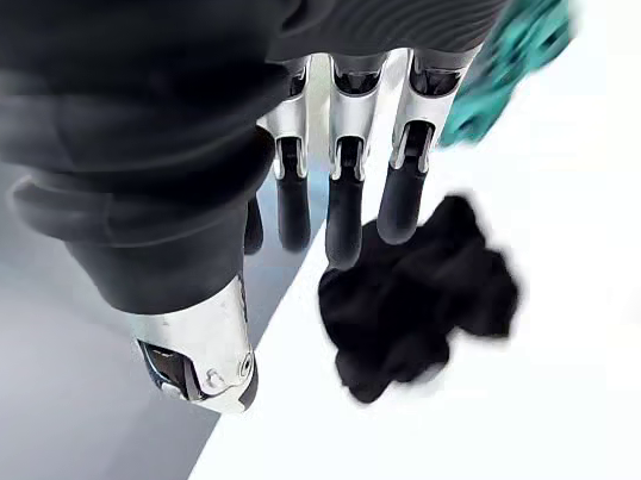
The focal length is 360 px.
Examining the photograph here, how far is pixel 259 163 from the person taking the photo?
6.6 centimetres

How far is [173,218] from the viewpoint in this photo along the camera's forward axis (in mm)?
55

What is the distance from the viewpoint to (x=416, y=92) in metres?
0.120

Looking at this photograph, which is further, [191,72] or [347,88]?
[347,88]

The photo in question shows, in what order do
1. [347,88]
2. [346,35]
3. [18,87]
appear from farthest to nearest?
1. [347,88]
2. [346,35]
3. [18,87]

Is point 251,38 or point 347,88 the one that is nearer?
point 251,38

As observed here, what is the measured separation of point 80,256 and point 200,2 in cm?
4.8

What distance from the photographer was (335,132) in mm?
137

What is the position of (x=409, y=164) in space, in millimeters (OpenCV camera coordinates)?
(33, -28, 139)

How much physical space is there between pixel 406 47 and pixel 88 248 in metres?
0.076

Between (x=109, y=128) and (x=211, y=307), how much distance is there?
0.044 m

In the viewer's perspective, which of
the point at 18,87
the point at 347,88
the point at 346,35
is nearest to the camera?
the point at 18,87

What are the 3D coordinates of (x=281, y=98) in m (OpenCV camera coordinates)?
(-0.007, -0.024, 0.060)

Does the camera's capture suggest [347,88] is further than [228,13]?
Yes

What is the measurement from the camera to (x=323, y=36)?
7.0cm

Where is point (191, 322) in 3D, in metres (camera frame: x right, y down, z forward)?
(-0.028, 0.018, 0.077)

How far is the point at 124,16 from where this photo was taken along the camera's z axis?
0.130 ft

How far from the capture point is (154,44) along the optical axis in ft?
0.141

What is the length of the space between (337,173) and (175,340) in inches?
3.63

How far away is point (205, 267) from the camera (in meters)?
0.069

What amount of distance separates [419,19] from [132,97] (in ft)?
0.182

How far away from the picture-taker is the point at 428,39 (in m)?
0.078

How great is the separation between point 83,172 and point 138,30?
21 millimetres
